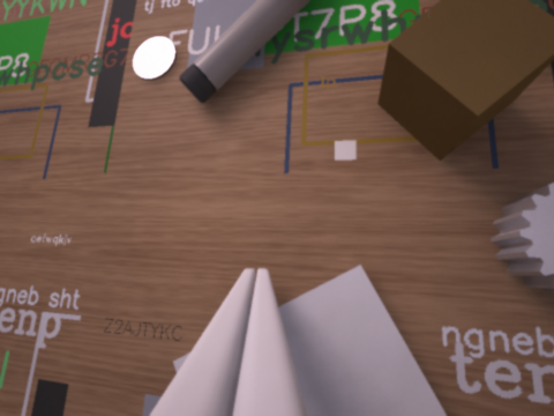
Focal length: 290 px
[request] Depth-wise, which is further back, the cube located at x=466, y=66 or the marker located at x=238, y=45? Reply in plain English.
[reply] The marker is the farther one.
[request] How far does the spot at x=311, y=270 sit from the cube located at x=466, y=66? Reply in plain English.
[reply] My estimate is 9 cm.
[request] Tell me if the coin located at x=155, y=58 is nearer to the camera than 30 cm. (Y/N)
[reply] Y
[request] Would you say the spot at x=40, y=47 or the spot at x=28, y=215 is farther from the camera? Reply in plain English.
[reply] I think the spot at x=40, y=47.
